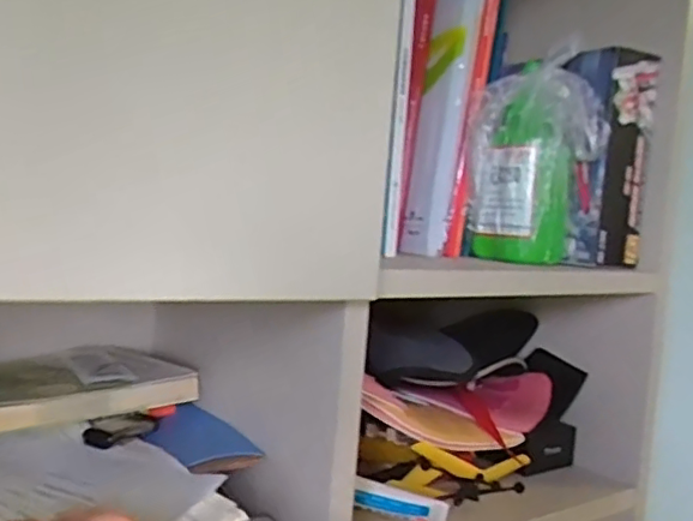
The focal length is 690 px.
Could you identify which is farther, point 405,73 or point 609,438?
point 609,438

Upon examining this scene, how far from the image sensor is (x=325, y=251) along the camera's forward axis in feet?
1.39

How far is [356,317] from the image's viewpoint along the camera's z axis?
1.395 ft

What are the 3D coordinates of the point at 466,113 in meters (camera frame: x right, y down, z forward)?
(0.104, -0.127, 0.594)

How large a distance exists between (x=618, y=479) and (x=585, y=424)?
56mm

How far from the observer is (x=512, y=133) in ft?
1.91

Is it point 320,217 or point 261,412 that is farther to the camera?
point 261,412

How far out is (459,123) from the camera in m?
0.60

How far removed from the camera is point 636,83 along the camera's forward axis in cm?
56.8

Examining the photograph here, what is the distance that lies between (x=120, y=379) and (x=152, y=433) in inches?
1.96

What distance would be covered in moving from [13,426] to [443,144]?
39.8cm

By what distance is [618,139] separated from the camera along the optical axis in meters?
0.59

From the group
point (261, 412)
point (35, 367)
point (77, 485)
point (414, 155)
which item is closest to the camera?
point (77, 485)

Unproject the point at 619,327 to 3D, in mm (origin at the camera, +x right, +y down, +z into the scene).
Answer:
(253, 62, 637)

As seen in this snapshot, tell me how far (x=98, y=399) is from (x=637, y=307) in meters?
0.46

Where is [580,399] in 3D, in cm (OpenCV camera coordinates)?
(23.1, 13.6, 67.6)

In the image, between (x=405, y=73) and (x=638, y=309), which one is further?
(x=638, y=309)

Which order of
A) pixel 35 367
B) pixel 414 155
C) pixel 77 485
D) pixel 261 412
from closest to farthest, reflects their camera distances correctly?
pixel 77 485 < pixel 261 412 < pixel 35 367 < pixel 414 155

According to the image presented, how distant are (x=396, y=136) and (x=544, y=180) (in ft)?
0.44

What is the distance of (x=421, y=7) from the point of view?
0.62 metres

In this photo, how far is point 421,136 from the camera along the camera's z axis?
2.025 feet

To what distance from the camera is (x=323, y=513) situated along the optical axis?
438 millimetres
